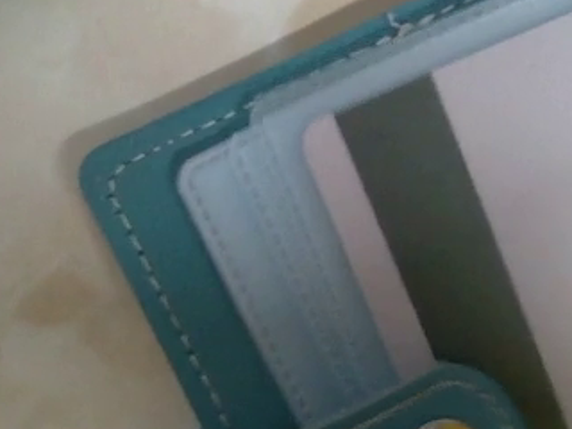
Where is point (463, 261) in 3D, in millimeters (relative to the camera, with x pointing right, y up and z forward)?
(23, -6, 88)

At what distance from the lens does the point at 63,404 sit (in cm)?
10.1

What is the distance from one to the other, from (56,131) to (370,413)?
0.182ft

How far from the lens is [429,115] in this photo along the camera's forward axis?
0.087m

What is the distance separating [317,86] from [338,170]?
1.1 centimetres

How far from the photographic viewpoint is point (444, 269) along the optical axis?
3.49 inches

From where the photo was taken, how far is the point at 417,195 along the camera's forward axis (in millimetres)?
88

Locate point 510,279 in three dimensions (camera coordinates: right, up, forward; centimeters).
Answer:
(2.8, -0.8, 8.7)

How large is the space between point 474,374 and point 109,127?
0.057 meters

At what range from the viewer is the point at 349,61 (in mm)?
91

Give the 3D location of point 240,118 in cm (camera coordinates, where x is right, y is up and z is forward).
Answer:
(-0.6, 1.3, 9.4)

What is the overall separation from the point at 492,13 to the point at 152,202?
5.0 centimetres

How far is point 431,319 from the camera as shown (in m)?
0.090

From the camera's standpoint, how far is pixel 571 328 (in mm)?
86

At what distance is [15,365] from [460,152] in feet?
0.223

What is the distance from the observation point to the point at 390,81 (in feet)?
0.290

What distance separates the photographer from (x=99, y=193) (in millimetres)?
97
